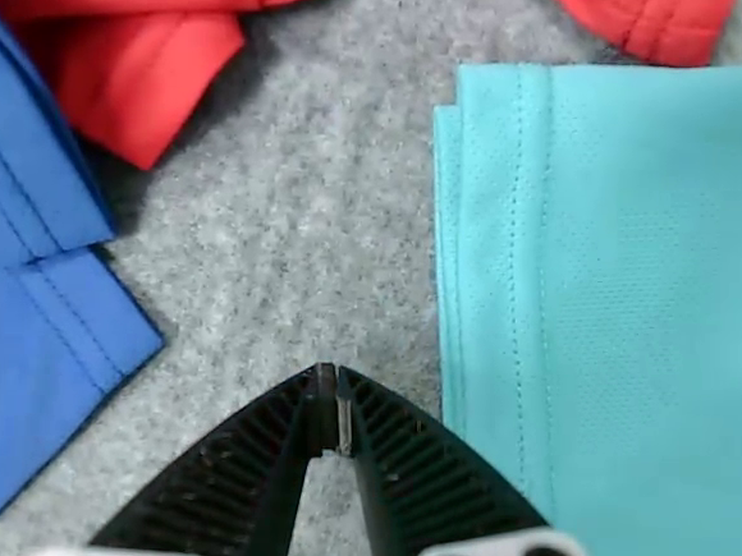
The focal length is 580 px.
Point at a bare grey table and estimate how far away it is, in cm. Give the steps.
Position in the image: (294, 242)
Edge pixels: (121, 224), (438, 386)
Span in pixels = √((438 − 121)² + (386 − 224)²) = 356 px
True span ≈ 8.5 cm
Distance from the camera = focal length × true span ÷ span in pixels = 580 × 8.5 ÷ 356 = 13.8 cm
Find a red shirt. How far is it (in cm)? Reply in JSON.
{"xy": [131, 74], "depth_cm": 12.4}
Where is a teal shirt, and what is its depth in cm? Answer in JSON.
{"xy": [615, 345], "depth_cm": 13.1}
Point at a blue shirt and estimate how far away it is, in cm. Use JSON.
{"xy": [27, 345], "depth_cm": 13.8}
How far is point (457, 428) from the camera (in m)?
0.134
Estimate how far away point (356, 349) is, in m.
0.136
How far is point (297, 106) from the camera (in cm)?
13.6
